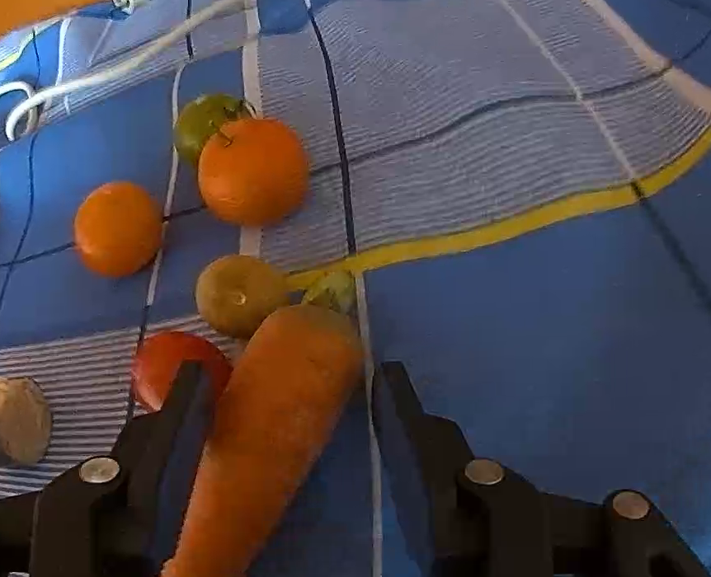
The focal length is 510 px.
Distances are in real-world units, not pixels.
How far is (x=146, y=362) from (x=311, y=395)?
53 mm

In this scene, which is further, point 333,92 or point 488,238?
point 333,92

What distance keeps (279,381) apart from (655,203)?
12.0cm

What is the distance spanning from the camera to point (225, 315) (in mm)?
141

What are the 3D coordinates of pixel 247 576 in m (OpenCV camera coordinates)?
(-0.025, 0.075, 0.114)

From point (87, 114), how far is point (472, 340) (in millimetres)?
241

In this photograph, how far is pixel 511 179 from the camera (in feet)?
0.514

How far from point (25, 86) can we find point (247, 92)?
25.5cm

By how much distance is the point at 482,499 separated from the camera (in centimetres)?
7.5

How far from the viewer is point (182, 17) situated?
276 millimetres

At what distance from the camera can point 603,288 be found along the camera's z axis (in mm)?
128

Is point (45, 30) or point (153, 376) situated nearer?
point (153, 376)

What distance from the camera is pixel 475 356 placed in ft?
0.430

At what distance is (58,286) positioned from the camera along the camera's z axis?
0.194 meters

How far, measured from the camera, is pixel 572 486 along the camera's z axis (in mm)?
104

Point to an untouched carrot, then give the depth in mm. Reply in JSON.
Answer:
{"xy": [262, 456], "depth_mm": 107}

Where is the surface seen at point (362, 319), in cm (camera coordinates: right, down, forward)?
(0.2, 0.9, 14.8)
